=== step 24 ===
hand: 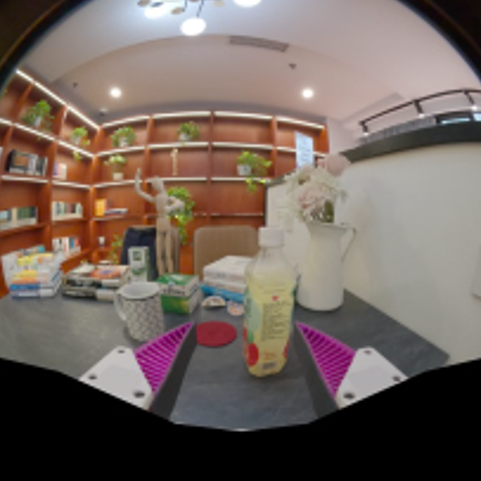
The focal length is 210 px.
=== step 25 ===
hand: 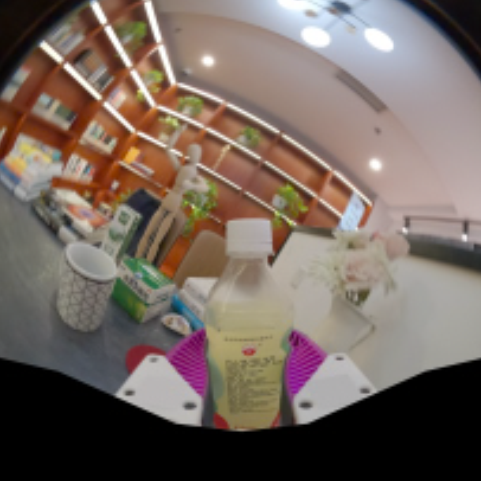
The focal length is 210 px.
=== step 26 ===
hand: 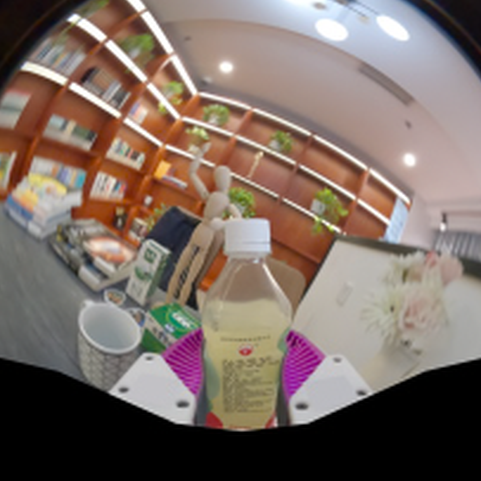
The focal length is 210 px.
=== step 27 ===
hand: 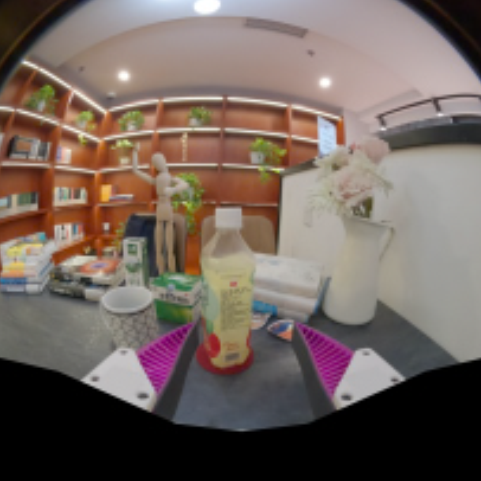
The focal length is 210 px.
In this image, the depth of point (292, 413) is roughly 0.167 m.
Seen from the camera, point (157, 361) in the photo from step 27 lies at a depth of 0.087 m.
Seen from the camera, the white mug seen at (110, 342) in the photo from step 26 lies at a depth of 0.211 m.
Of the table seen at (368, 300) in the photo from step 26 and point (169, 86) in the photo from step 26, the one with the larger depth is point (169, 86) in the photo from step 26.
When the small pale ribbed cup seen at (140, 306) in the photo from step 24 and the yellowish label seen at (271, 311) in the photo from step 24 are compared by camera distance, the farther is the small pale ribbed cup.
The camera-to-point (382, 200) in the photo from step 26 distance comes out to 2.267 m.
